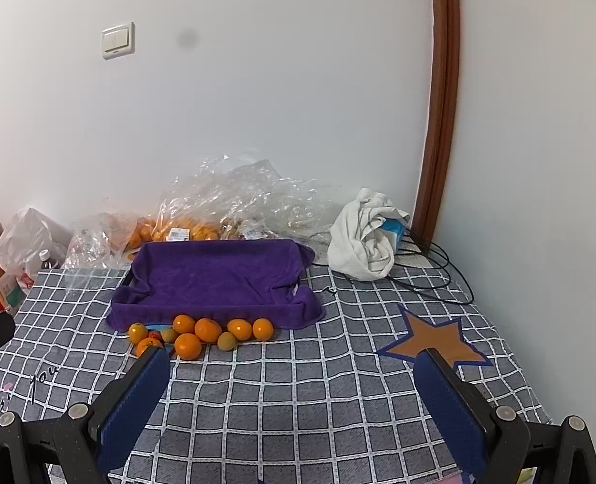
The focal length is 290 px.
> In three-dimensional space, how far apart are the spot at (151, 474) and the spot at (325, 415)?
Roughly 9.0 inches
> Between the spot at (151, 474) and the spot at (456, 364), what's closest to the camera?
The spot at (151, 474)
> depth of the spot at (127, 105)
Roughly 23.1 inches
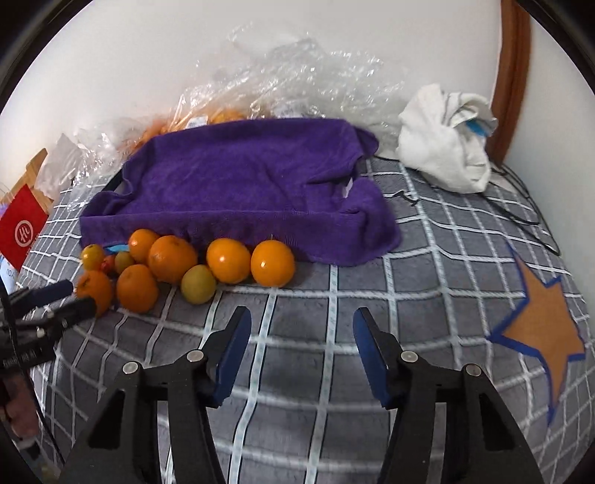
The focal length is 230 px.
> In three-dimensional space, how far apart are the spot at (142, 358) and the spot at (459, 315)?
Roughly 9.2 inches
> Between the spot at (396, 74) and the spot at (142, 358), what's closest to the camera?
The spot at (142, 358)
> depth of the spot at (232, 202)
Roughly 8.8 inches
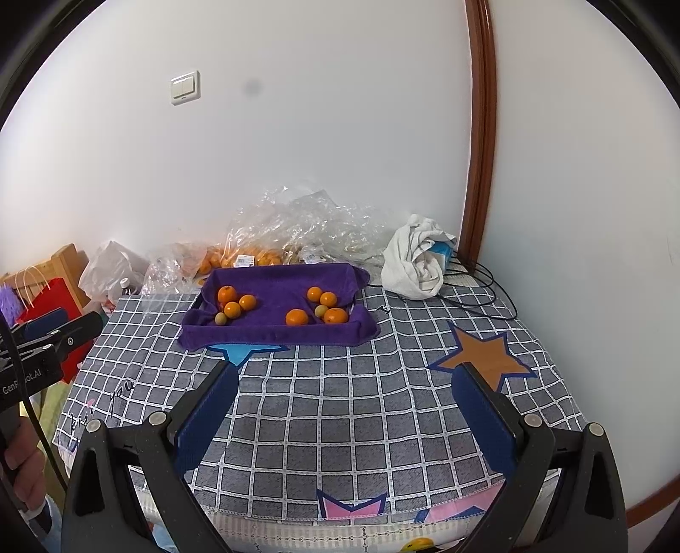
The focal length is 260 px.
> In three-dimensional space, how far apart are the spot at (324, 126) and the spot at (389, 459)?
Roughly 27.5 inches
> Between the spot at (389, 459) and the spot at (323, 425), what's closest to the camera?
The spot at (389, 459)
> depth of the spot at (217, 178)
Roughly 24.1 inches
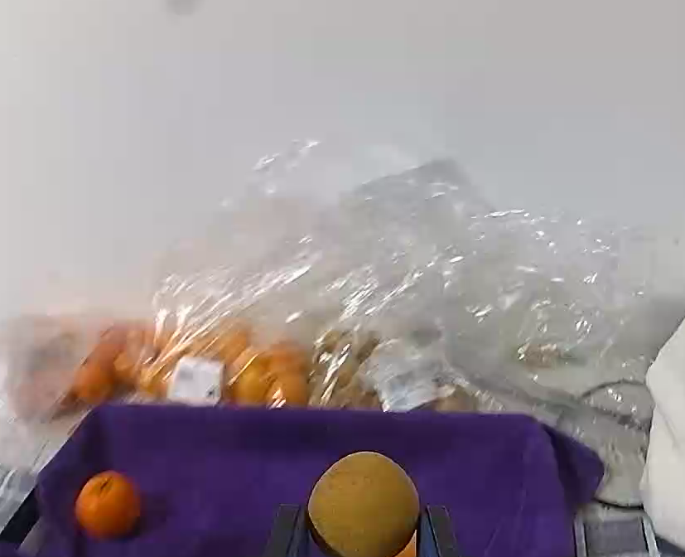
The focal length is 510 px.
> In three-dimensional space, how far apart are the spot at (287, 251) and the spot at (530, 101)?
Roughly 9.5 inches
> depth of the spot at (52, 235)
Roughly 20.3 inches
